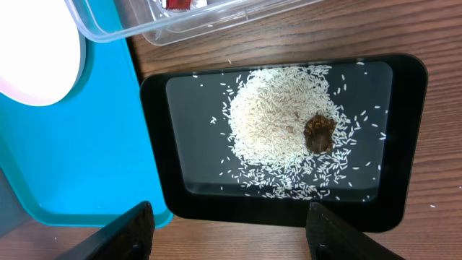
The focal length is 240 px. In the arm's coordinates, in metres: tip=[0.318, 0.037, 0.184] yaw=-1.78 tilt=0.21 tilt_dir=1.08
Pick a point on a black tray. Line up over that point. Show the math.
Black tray: at (180, 103)
Where the gripper would land: (263, 101)
Error right in the picture: about -0.100 m
Error up in the picture: about -0.009 m
Picture right, in the arm's axes = (cos(yaw), sin(yaw)) = (cos(-1.78), sin(-1.78)) = (-0.208, -0.978)
Picture up, in the arm's axes = (-sin(yaw), cos(yaw)) = (0.978, -0.208)
Move = error right * picture right + error up * picture up = -0.100 * (-0.208, -0.978) + (-0.009) * (0.978, -0.208) = (0.012, 0.100) m
New position = tip + move = (0.318, 0.037) + (0.012, 0.100) = (0.330, 0.137) m
Distance to move = sqrt(0.012^2 + 0.100^2) = 0.101 m
Already lined up (within 0.02 m)? 0.101 >= 0.02, so no
